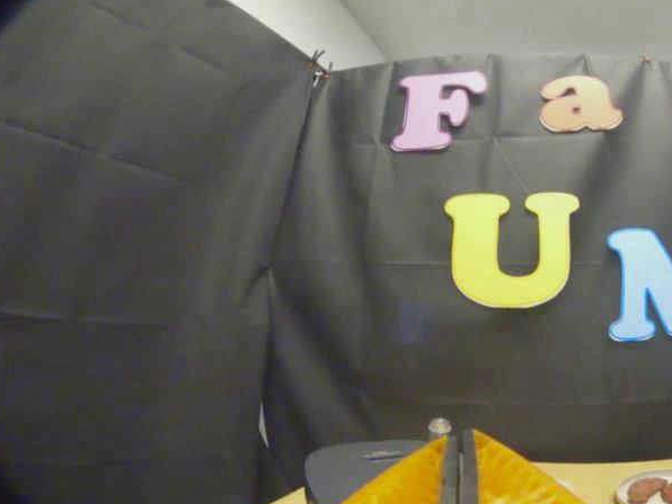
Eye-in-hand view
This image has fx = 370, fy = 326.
Based on this photo, what's the distance between the small plate at (664, 493) and pixel (568, 482)?
[A] 94 centimetres
[B] 194 centimetres
[C] 22 centimetres
[D] 45 centimetres
Answer:
[C] 22 centimetres
Pixel (438, 95) is how far from pixel (405, 98)?
[A] 12 centimetres
[B] 6 centimetres
[C] 3 centimetres
Answer:
[A] 12 centimetres
i need the depth for the small plate at (664, 493)
[A] 7 centimetres
[B] 19 centimetres
[C] 30 centimetres
[D] 12 centimetres
Answer:
[C] 30 centimetres
Which one is less deep in the scene, pixel (568, 482) or pixel (593, 45)?
[A] pixel (568, 482)
[B] pixel (593, 45)
Answer:
[A] pixel (568, 482)
I'd like the distance from the camera to pixel (438, 95).
[A] 58 centimetres
[B] 108 centimetres
[C] 201 centimetres
[D] 31 centimetres
Answer:
[B] 108 centimetres
Pixel (218, 338) and pixel (279, 42): which of them is farther from the lens?
[A] pixel (218, 338)
[B] pixel (279, 42)
Answer:
[B] pixel (279, 42)
I'm trying to tell which is farther from the camera, pixel (405, 98) or pixel (424, 302).
[A] pixel (424, 302)
[B] pixel (405, 98)
Answer:
[B] pixel (405, 98)
